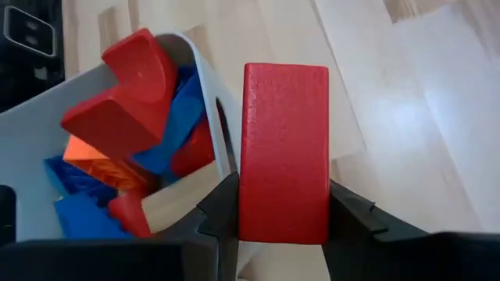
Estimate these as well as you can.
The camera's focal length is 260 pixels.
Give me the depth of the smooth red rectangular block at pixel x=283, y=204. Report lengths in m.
The z-distance from the camera to the smooth red rectangular block at pixel x=283, y=204 is 0.083 m.
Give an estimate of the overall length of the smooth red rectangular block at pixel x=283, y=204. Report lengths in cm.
Measured end to end, the smooth red rectangular block at pixel x=283, y=204 is approximately 6.0 cm.
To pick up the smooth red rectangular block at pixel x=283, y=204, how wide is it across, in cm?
The smooth red rectangular block at pixel x=283, y=204 is roughly 2.9 cm across.
